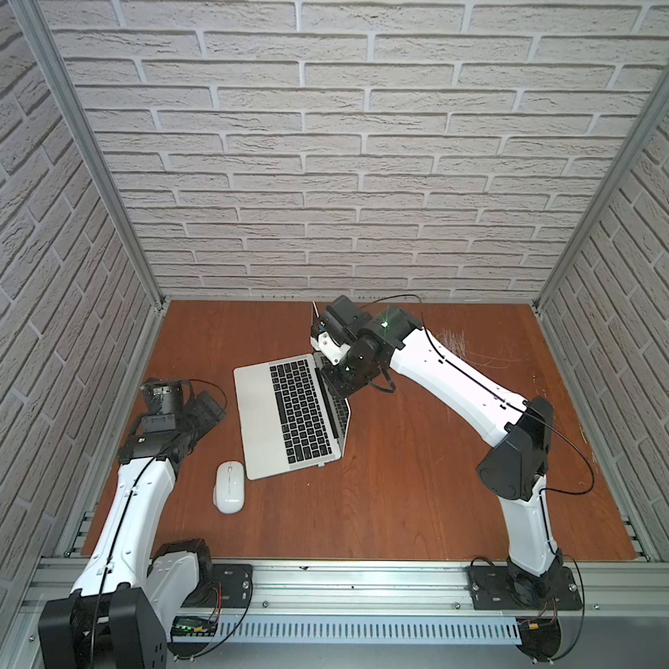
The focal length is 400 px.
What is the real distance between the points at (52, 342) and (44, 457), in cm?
22.4
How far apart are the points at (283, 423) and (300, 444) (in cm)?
6.9
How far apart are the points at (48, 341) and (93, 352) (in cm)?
16.2
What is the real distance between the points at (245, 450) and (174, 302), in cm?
55.4
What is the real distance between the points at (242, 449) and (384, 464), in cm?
32.4
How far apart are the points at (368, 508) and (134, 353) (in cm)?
77.2
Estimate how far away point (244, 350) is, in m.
1.107
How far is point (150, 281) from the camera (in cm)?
119.5
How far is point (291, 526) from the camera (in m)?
0.826
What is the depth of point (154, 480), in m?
0.524
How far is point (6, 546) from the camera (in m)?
0.697
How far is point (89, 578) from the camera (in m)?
0.418
